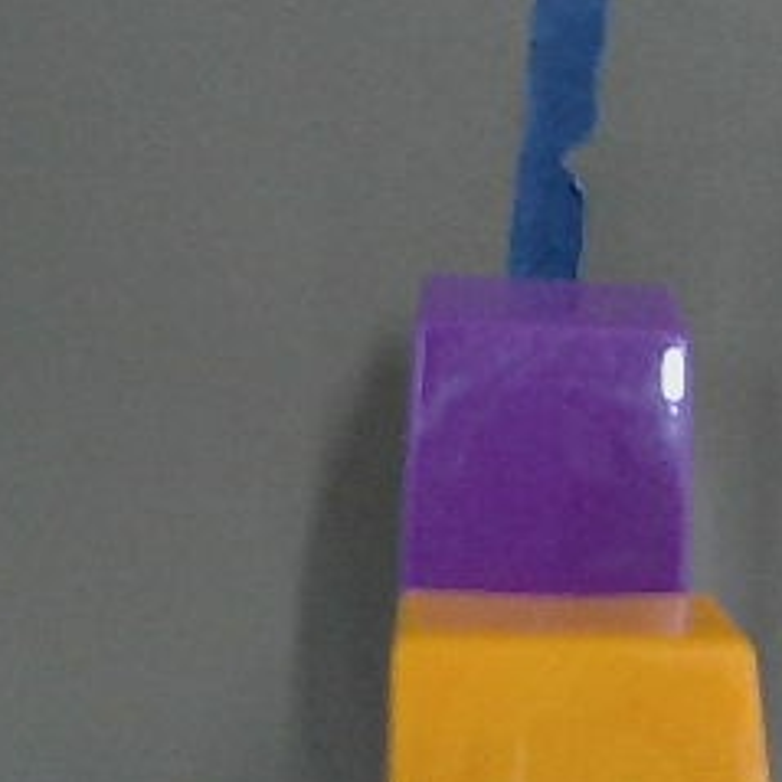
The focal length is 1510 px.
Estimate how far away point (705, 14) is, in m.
0.200
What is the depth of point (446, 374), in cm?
16.3
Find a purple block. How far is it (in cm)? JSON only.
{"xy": [551, 413], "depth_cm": 16.2}
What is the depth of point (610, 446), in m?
0.162
